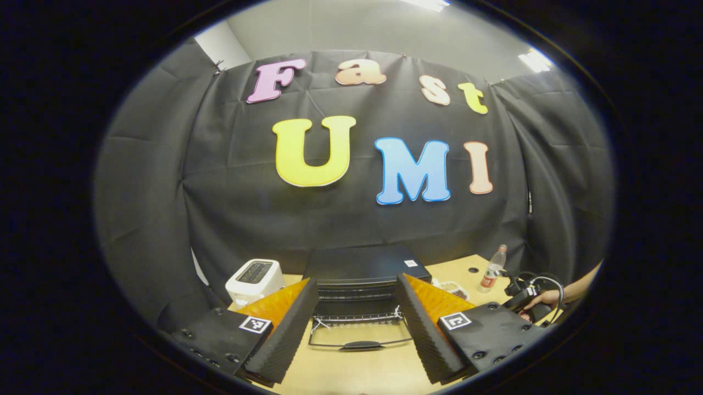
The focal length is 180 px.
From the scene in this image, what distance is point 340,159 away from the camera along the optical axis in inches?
26.55

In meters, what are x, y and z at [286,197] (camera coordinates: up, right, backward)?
(0.019, -0.258, -0.676)

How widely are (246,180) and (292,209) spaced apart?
0.831 ft

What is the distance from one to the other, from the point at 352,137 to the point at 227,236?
765 mm

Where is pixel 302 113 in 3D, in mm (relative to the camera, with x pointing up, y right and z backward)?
(434, -209, -658)

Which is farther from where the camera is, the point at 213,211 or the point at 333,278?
the point at 213,211

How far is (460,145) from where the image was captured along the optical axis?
716mm

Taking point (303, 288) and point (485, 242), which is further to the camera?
point (485, 242)

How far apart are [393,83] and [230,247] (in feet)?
3.964

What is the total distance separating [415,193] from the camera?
73.0 centimetres

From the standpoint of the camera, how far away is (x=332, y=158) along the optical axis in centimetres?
67.2

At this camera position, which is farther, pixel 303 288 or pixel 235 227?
pixel 235 227

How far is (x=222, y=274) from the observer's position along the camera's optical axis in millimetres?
647

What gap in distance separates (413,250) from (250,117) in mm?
1036

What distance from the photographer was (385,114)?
0.685 meters

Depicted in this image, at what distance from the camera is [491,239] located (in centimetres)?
78.0

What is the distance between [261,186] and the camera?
658 millimetres

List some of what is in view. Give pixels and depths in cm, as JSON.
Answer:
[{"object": "white toaster", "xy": [254, 277], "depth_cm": 43.7}, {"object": "black electric oven", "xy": [366, 264], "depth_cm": 49.4}]
